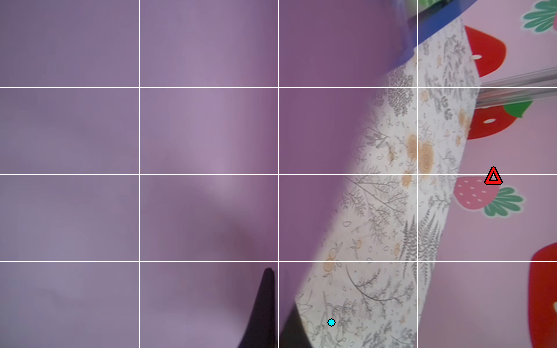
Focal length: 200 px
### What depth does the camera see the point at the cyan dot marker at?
Approx. 18 centimeters

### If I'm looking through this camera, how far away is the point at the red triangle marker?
Approx. 35 centimeters

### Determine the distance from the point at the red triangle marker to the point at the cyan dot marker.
Approx. 40 centimeters

